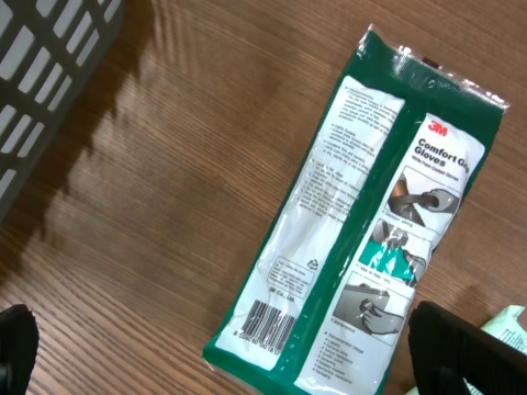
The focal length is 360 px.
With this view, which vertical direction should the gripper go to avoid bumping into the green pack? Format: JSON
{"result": "up"}
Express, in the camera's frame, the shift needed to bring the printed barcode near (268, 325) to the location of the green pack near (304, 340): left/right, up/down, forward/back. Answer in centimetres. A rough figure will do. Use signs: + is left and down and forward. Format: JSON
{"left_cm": -3, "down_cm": 1, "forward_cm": 0}
